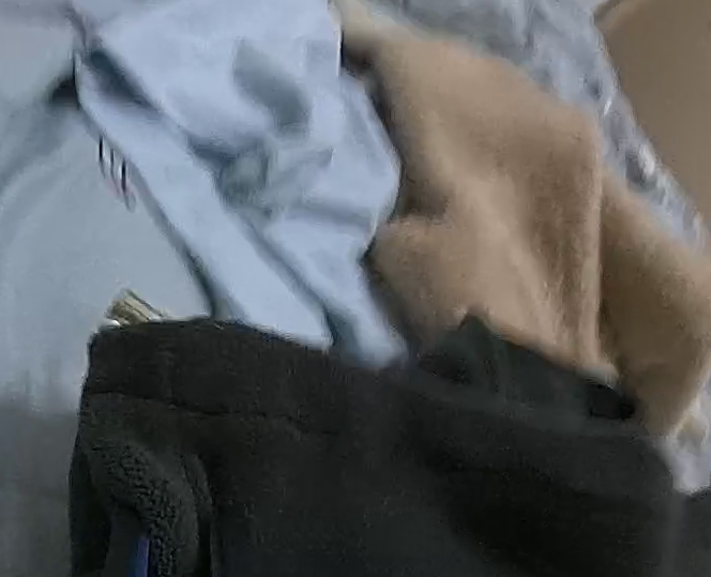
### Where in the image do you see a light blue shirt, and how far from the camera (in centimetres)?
(244, 133), 24.6 cm

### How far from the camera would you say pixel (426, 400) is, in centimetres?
15.4 cm

